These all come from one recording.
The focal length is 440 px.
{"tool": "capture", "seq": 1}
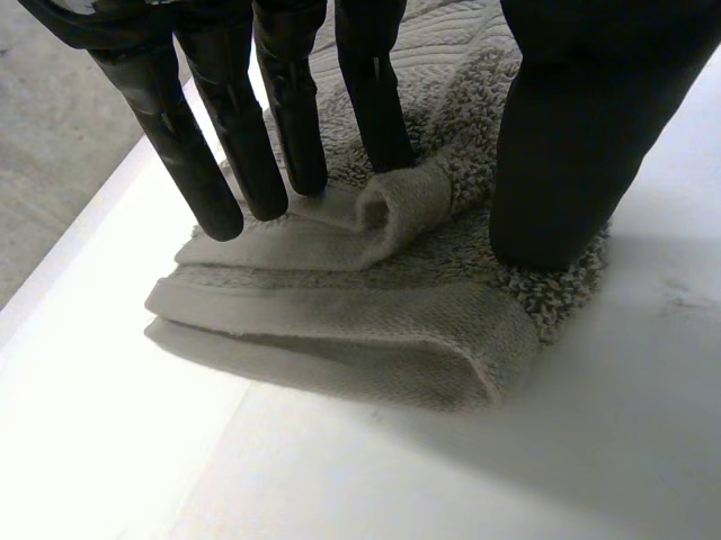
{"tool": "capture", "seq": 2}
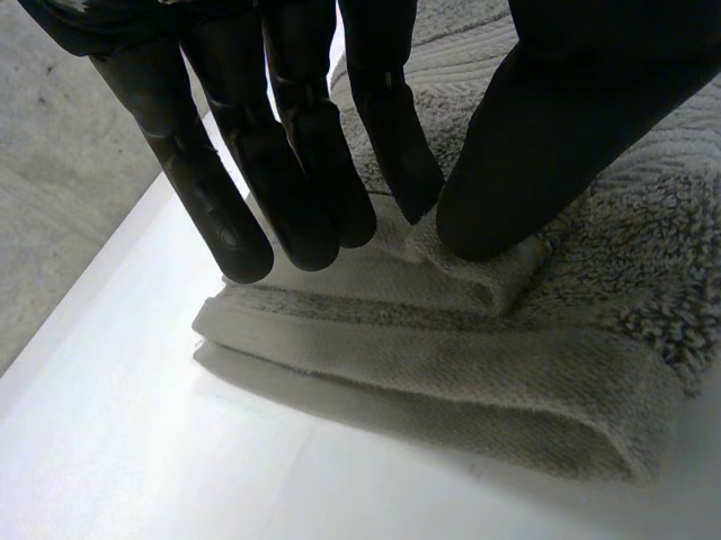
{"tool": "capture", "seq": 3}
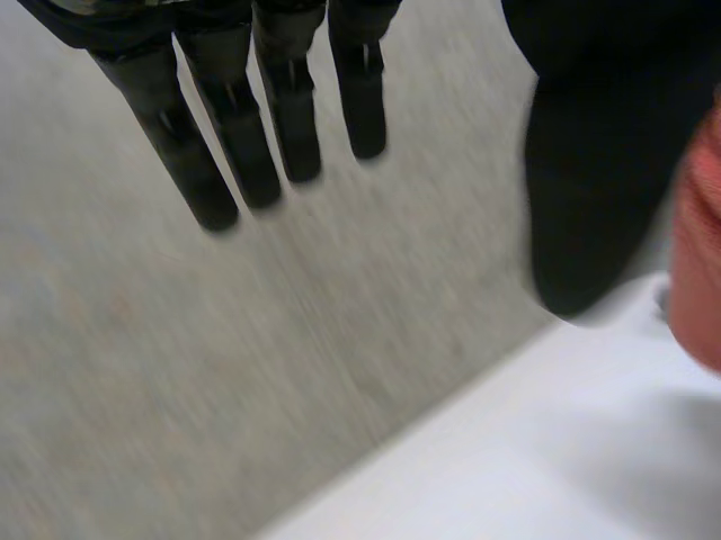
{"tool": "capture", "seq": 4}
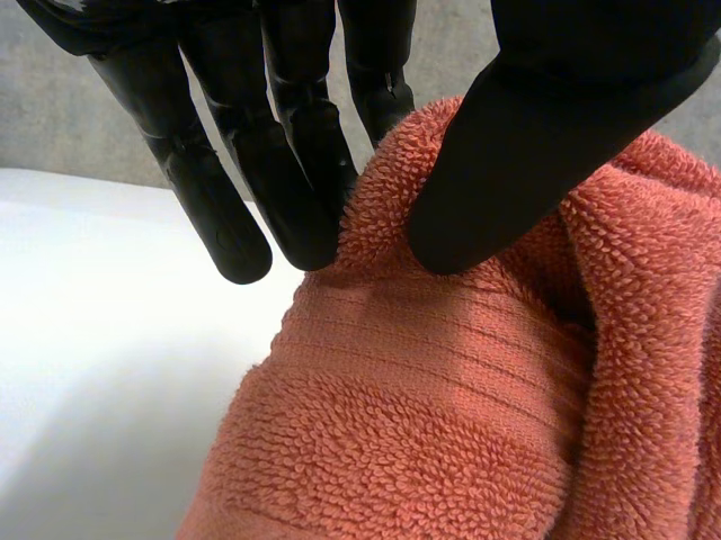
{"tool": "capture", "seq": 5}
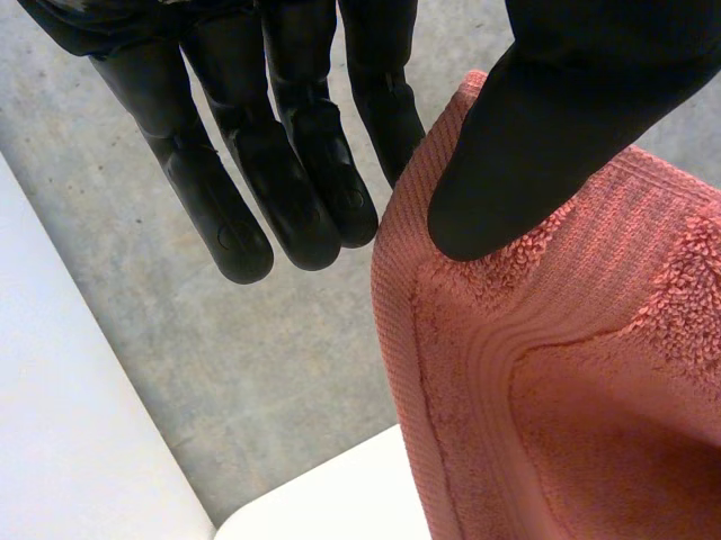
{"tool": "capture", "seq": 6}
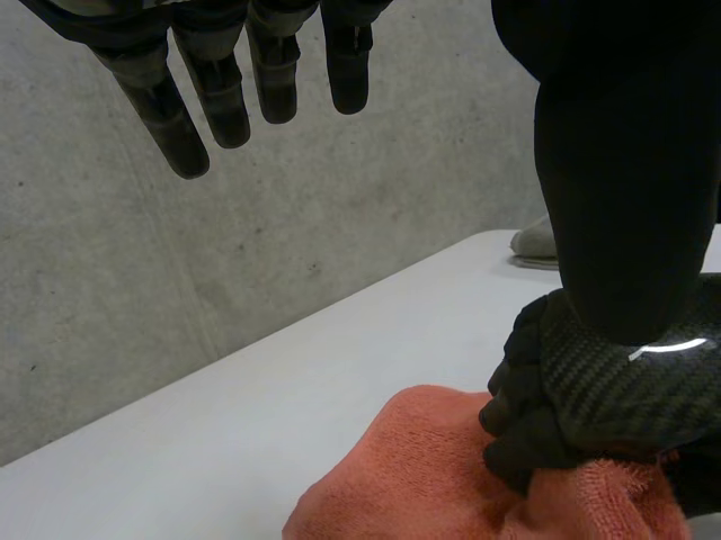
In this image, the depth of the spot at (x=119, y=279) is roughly 603 millimetres.
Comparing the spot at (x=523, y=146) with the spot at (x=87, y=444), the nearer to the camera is the spot at (x=87, y=444).
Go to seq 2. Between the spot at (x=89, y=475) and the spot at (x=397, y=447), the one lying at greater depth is the spot at (x=89, y=475).
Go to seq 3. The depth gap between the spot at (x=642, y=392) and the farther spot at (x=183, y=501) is 93 millimetres.
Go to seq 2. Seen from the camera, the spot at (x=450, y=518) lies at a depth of 102 millimetres.
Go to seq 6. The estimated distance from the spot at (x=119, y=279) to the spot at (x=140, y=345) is 99 millimetres.
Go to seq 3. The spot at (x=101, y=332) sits 638 millimetres from the camera.
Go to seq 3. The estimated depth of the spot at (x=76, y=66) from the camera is 656 millimetres.
